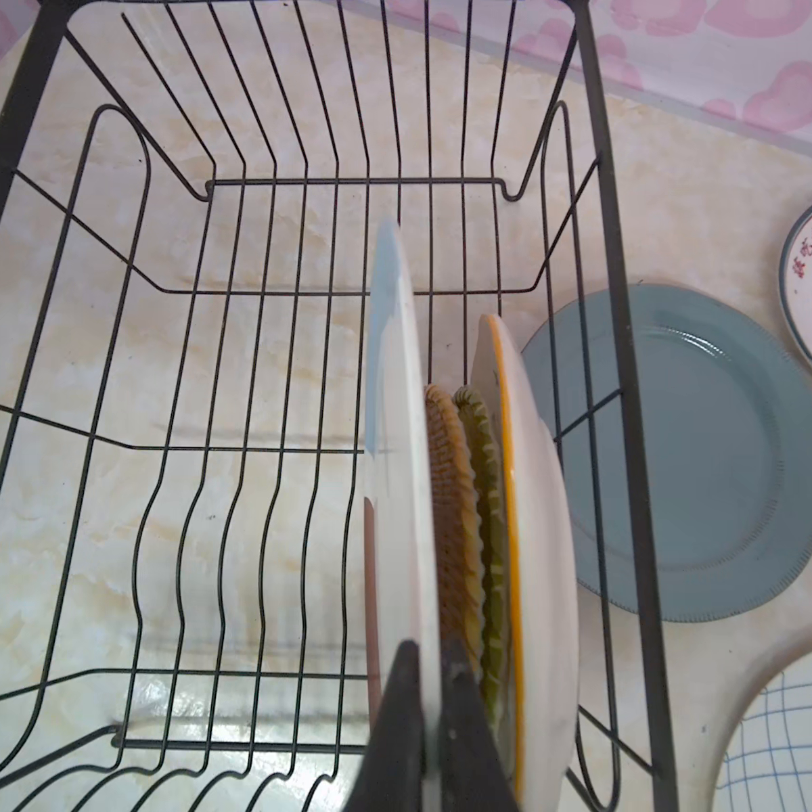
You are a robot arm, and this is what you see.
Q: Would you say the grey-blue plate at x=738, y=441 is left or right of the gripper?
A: right
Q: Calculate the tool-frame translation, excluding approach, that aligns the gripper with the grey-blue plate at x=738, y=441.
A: right: 227 millimeters / down: 79 millimeters
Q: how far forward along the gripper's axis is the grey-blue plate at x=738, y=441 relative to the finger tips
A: 217 millimeters
